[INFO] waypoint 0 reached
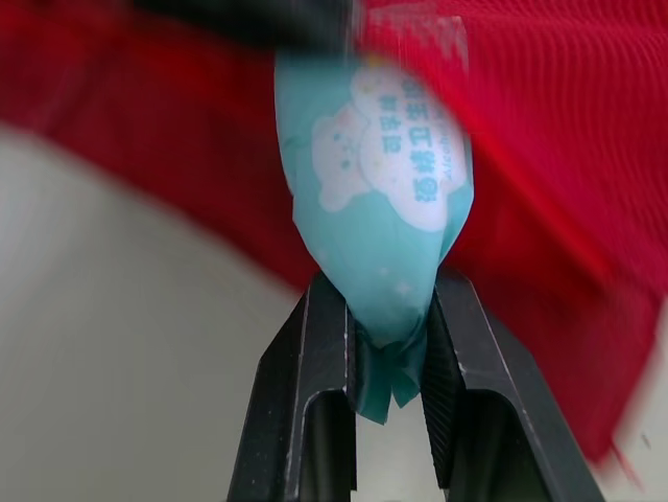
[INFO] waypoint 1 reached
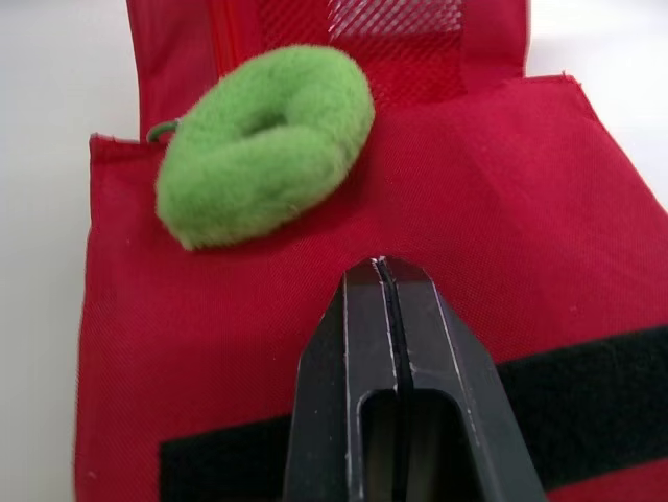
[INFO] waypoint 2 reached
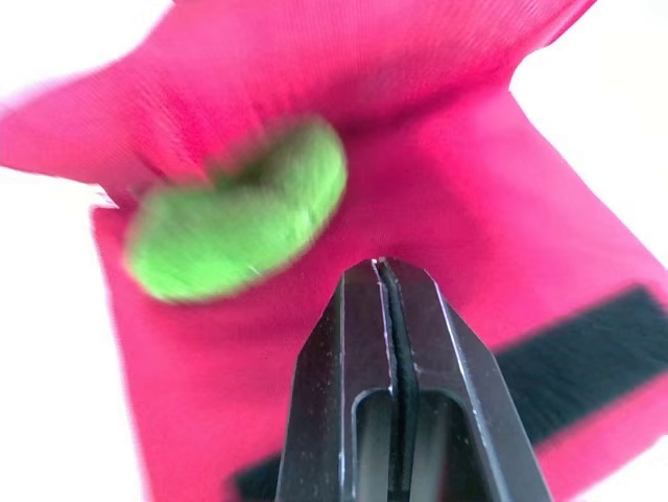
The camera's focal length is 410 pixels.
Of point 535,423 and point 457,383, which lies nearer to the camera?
point 457,383
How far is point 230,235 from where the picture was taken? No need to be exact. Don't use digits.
ten centimetres
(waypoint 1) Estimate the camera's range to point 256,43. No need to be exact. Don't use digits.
fourteen centimetres
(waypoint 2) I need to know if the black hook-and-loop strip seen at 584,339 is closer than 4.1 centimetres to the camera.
no
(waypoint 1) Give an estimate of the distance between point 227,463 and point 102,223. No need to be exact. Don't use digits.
eight centimetres
